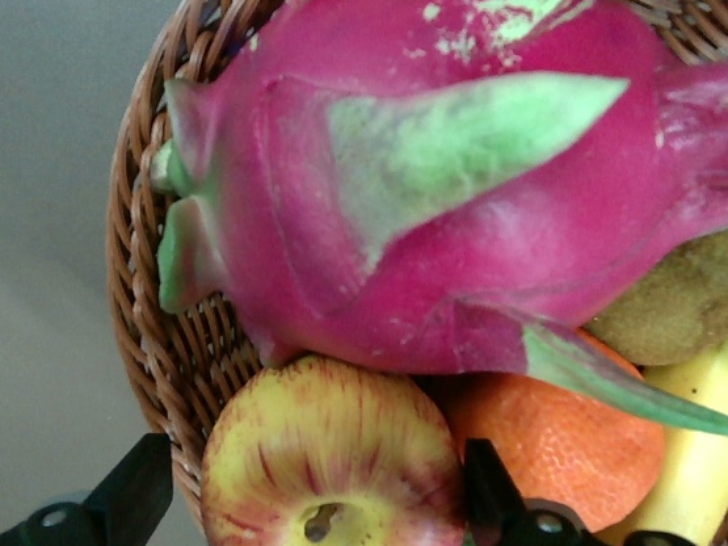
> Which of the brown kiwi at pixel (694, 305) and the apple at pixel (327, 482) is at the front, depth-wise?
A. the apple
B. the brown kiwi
A
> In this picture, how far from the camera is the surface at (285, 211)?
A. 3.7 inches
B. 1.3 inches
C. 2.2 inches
A
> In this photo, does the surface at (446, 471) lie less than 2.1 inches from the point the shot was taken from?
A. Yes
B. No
B
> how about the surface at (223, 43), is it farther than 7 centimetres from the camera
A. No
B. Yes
B
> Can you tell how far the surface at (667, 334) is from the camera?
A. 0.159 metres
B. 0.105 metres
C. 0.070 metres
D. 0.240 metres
A
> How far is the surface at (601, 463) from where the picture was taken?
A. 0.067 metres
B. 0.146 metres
B
